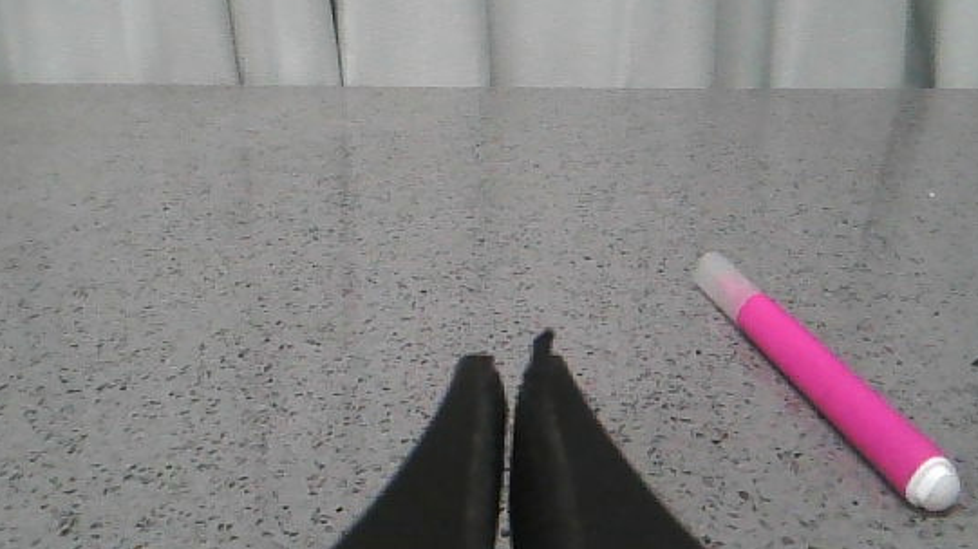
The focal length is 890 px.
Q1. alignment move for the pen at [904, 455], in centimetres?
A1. The end effector points straight at the pen after shifting 10.7 cm to the right and 8.4 cm down.

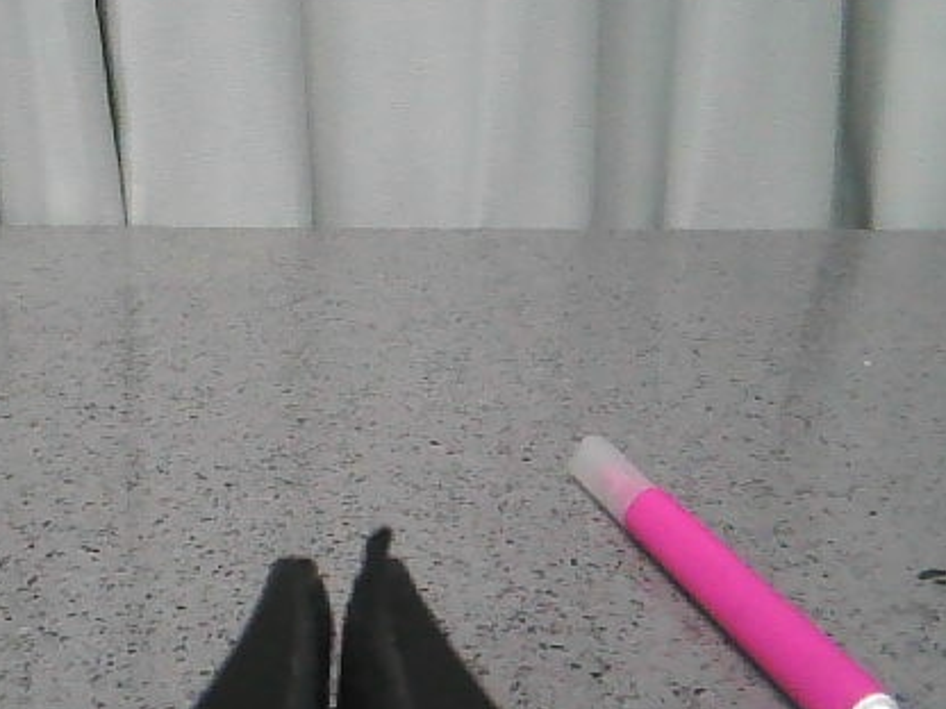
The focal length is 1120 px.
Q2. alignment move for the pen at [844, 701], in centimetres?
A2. The end effector points straight at the pen after shifting 10.7 cm to the right and 8.5 cm down.

